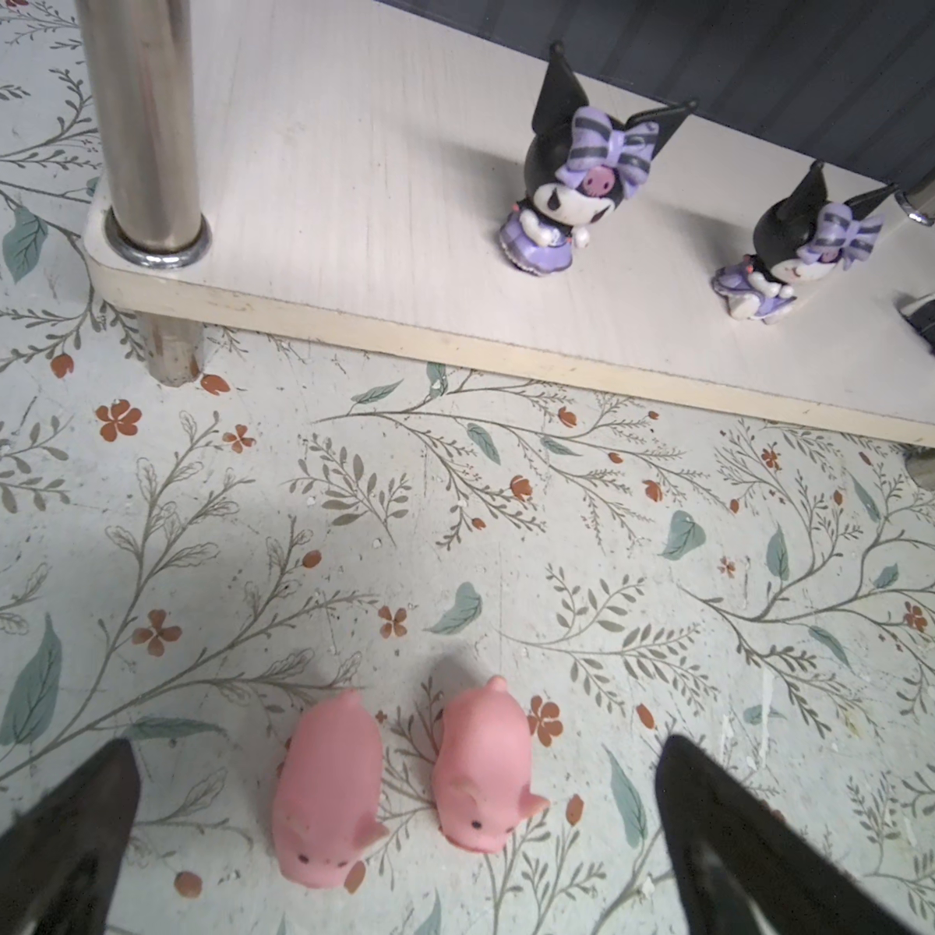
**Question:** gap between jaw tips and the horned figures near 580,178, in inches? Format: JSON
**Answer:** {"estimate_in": 6.6}

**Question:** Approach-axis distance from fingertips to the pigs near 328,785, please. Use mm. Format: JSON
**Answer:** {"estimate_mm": 36}

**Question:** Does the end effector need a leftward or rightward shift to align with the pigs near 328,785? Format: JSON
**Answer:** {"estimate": "left"}

